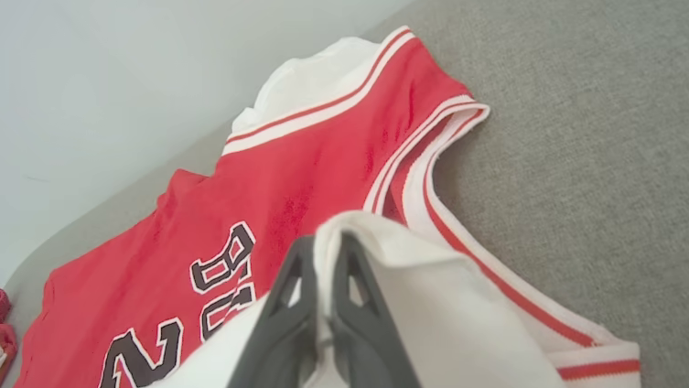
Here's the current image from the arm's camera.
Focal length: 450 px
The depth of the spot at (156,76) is 52.7 centimeters.
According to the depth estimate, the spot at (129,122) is 58.3 centimeters from the camera.
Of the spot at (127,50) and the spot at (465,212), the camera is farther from the spot at (127,50).
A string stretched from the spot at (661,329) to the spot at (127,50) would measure 53.8 centimeters.
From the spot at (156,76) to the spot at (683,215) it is 52.8 centimeters.
